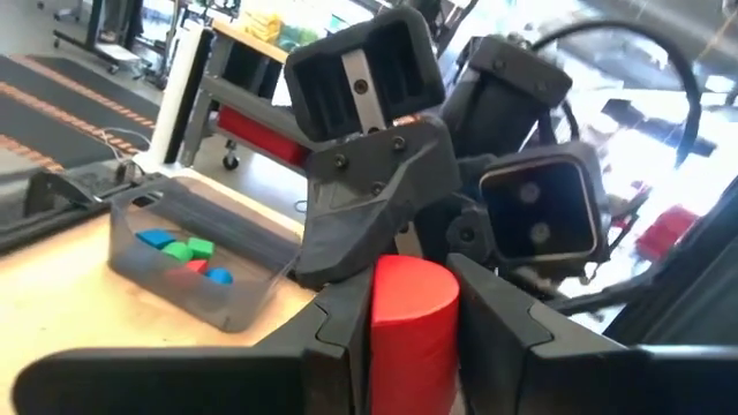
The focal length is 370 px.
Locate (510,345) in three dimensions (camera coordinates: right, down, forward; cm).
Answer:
(2.4, 2.3, 6.4)

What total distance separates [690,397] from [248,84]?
245.6 centimetres

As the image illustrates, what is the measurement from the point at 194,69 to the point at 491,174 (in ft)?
7.995

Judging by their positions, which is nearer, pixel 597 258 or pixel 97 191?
pixel 597 258

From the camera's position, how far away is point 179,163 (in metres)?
2.279

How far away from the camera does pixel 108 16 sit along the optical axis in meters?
3.599

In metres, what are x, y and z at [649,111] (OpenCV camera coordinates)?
(2.343, -0.845, 3.123)

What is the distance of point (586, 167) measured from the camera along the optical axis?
155 millimetres

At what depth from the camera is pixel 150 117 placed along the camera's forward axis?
292.0 cm

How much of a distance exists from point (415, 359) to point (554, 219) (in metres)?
0.113

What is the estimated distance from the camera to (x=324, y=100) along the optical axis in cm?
16.8

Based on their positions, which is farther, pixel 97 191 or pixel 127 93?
pixel 127 93

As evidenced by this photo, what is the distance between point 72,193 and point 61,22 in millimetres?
4807

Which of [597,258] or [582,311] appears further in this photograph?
[582,311]

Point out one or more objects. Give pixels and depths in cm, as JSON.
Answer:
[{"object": "red cylinder", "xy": [414, 329], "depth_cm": 7.8}]

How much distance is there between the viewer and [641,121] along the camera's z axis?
3.170 m

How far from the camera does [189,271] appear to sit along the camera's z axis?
39.9cm

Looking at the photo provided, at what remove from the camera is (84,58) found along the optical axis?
3.376 meters
